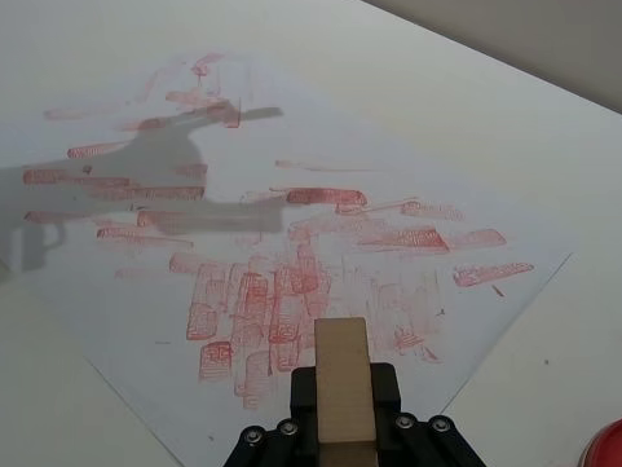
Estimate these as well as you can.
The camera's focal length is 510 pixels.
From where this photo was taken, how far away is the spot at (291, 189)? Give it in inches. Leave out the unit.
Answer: 10.7
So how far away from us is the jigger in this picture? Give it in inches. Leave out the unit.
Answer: not in the image
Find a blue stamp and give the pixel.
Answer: not visible
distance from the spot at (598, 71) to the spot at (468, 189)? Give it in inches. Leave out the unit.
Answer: 6.3
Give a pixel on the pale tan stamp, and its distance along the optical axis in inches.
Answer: (345, 362), 6.1 inches
